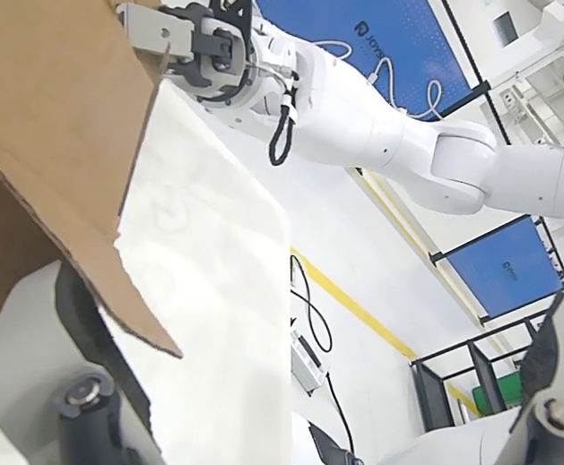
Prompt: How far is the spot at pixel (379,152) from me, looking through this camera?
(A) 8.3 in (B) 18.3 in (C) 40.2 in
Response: (B) 18.3 in

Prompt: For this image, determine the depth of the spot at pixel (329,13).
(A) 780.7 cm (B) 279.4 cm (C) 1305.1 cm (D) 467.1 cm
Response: (B) 279.4 cm

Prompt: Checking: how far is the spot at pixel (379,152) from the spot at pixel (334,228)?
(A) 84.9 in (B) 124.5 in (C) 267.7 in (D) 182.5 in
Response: (A) 84.9 in

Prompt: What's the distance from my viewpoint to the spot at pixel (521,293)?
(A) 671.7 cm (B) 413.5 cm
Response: (B) 413.5 cm

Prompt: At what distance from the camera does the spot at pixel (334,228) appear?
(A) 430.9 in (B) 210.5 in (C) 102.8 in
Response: (C) 102.8 in

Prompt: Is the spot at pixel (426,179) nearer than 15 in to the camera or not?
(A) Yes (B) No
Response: (B) No

